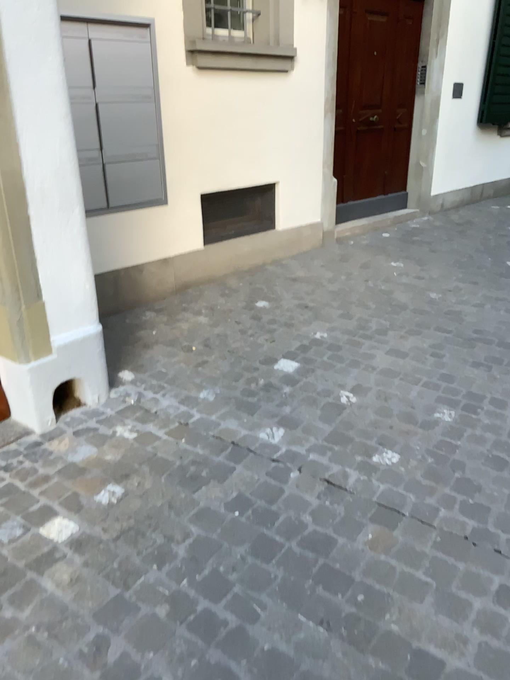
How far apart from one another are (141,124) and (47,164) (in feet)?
4.49

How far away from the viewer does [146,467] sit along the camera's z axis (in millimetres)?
2121

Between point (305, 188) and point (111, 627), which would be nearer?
point (111, 627)

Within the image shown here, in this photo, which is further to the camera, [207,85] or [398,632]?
[207,85]

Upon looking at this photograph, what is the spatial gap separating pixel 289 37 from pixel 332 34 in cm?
48

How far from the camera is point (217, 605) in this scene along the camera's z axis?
5.09 feet

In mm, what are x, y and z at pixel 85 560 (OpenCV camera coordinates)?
(-507, 684, 1700)

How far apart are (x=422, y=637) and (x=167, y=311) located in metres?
2.50

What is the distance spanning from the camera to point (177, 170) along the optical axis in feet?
11.8

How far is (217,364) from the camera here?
292 cm

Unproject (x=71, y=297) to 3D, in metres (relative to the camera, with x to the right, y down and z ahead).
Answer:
(-0.75, -0.14, 2.34)

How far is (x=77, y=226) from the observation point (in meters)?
2.33

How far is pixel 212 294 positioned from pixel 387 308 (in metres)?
1.15

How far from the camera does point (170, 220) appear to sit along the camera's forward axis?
365cm

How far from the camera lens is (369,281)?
13.3ft

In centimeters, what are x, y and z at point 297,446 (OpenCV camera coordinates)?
(17, 45, 226)

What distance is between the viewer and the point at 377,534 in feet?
5.90

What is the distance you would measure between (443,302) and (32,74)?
270cm

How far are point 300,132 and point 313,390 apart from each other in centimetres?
248

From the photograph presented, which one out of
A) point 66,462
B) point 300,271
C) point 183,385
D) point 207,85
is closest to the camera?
point 66,462

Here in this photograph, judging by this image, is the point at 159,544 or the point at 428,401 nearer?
the point at 159,544

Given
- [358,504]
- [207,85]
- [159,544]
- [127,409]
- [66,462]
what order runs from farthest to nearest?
1. [207,85]
2. [127,409]
3. [66,462]
4. [358,504]
5. [159,544]

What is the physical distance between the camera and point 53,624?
1497mm
